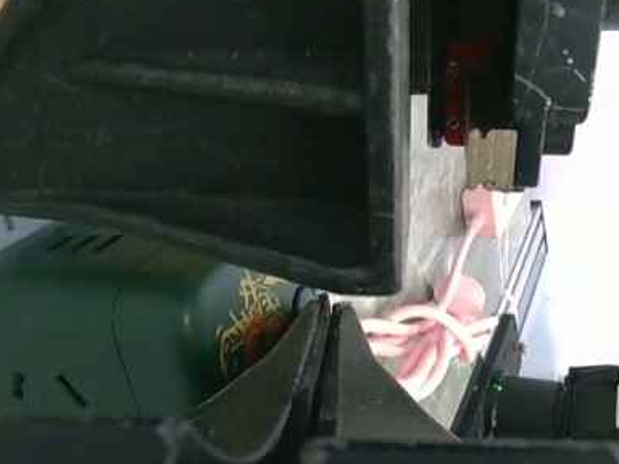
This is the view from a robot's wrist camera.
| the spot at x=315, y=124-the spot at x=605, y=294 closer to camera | spot at x=315, y=124 |
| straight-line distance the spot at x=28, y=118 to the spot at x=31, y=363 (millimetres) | 62 |
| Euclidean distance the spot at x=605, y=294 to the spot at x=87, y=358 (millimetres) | 778 |
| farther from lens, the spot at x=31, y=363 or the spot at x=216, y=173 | spot at x=31, y=363 |
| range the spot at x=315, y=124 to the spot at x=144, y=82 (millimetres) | 24 |
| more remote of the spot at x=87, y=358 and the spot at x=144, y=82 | spot at x=87, y=358 |
